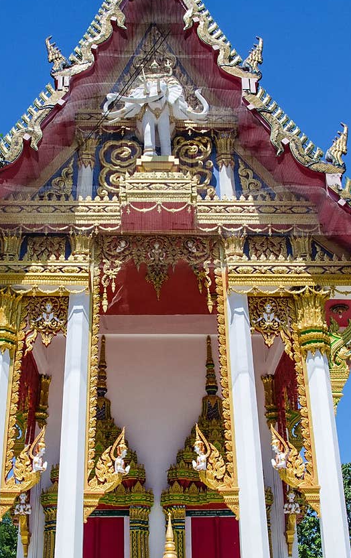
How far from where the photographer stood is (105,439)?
993 cm

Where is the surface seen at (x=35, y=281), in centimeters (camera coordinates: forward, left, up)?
(784, 159, -3)

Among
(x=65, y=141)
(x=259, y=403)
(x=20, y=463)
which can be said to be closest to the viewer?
(x=20, y=463)

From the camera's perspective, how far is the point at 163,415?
1033cm

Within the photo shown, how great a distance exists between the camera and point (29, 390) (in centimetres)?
973

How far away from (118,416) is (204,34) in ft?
17.8

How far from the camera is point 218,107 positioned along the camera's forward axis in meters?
8.78

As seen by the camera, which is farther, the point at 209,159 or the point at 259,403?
the point at 259,403

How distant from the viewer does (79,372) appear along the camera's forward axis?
738 cm

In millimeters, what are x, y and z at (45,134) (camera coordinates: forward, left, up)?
(8148, 1528, 1692)

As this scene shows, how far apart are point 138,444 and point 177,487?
2.85 feet

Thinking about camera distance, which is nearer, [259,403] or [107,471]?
[107,471]

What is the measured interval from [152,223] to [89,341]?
156 centimetres

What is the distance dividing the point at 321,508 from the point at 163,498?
3266 millimetres

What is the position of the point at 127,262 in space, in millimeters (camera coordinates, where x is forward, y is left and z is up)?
(8251, 572, 198)

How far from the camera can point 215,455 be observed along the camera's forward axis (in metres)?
7.19

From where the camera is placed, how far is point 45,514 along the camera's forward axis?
9.66 m

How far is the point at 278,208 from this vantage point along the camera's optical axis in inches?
327

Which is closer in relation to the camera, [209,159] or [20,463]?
[20,463]

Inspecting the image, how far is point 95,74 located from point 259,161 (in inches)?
89.9

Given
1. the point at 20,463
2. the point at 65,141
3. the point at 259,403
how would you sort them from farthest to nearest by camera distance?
1. the point at 259,403
2. the point at 65,141
3. the point at 20,463

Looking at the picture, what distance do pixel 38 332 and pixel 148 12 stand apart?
4.30m

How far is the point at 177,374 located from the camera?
1063 cm
